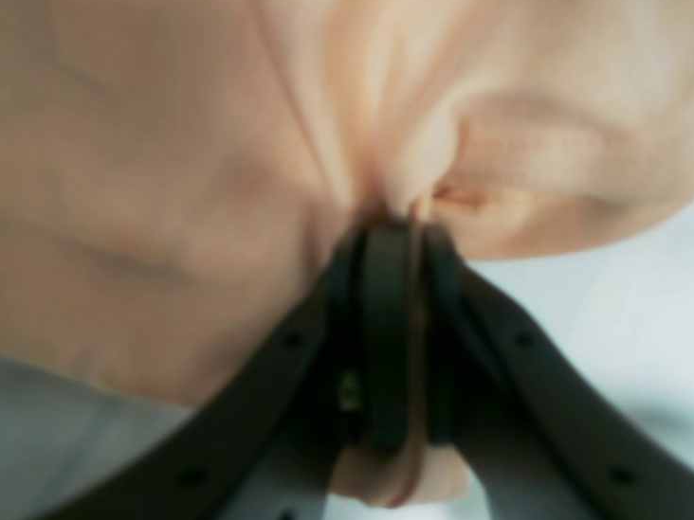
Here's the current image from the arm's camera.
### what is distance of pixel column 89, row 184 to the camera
13.5 cm

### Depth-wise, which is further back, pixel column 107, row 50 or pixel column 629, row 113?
Pixel column 107, row 50

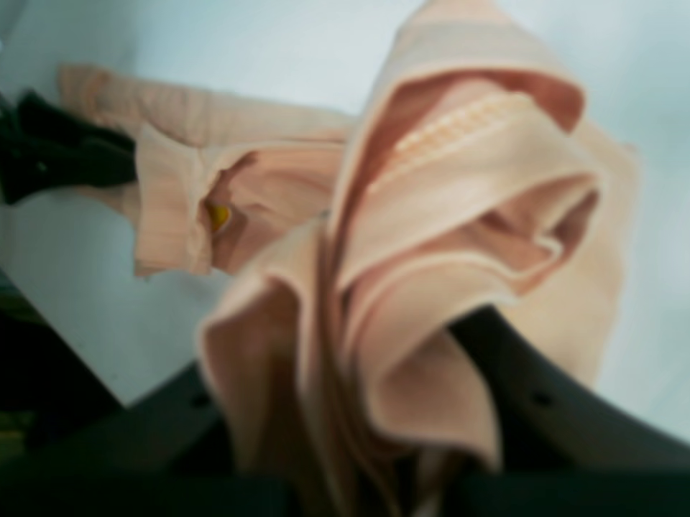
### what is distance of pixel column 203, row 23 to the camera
35.9 cm

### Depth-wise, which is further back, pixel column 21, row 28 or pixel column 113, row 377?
Pixel column 21, row 28

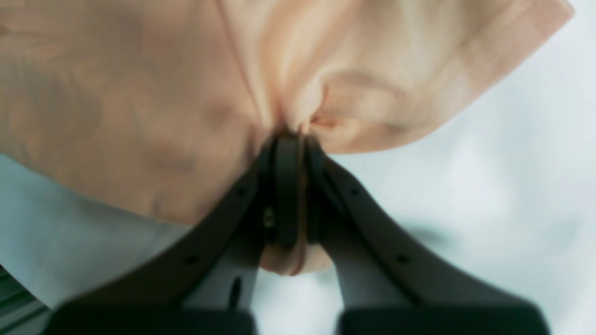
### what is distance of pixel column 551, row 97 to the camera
13.2 cm

